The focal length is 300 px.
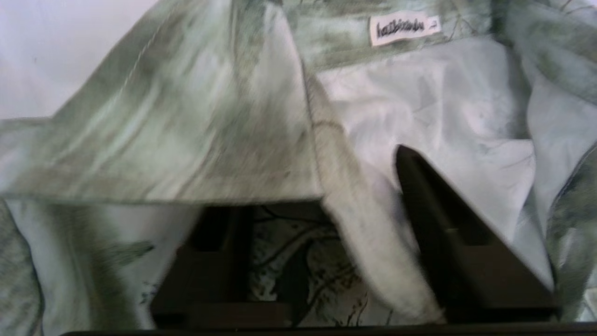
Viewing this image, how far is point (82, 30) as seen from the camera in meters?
0.132

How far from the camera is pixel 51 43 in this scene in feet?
0.418

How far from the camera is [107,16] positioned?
0.135 meters

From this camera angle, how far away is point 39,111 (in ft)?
0.385

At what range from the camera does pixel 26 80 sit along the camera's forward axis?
120mm

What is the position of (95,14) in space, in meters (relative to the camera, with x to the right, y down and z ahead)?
(-0.091, -0.070, 0.134)

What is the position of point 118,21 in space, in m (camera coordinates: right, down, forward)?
(-0.081, -0.068, 0.136)

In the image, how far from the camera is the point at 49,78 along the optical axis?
0.123 metres

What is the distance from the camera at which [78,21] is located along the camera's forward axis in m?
0.133

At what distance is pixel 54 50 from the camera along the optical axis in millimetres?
127

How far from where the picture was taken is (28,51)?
0.406 ft
